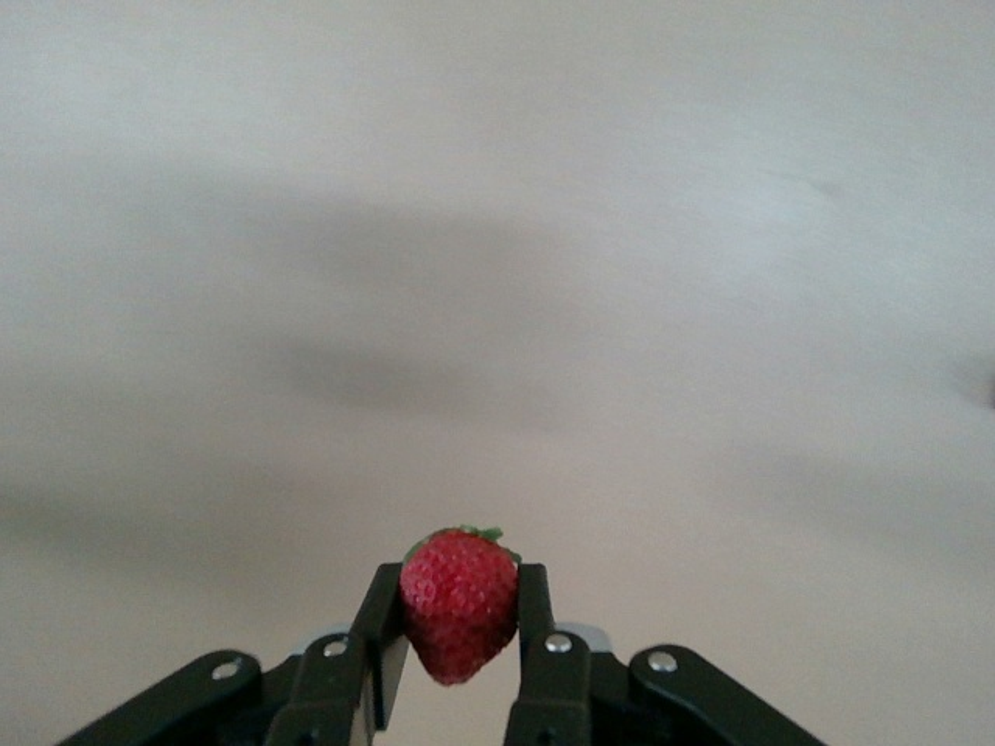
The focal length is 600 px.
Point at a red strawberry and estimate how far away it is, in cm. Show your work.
Pixel: (457, 575)
Opposite edges: (456, 683), (460, 527)
Span in pixels = sqrt((460 - 456)**2 + (683 - 527)**2) = 156 px
Real span ~ 3.4 cm
Depth = focal length * real span / span in pixels = 600 * 3.4 / 156 = 13.1 cm
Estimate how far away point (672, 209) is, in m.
0.333
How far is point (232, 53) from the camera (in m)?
0.335
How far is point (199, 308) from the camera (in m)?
0.376
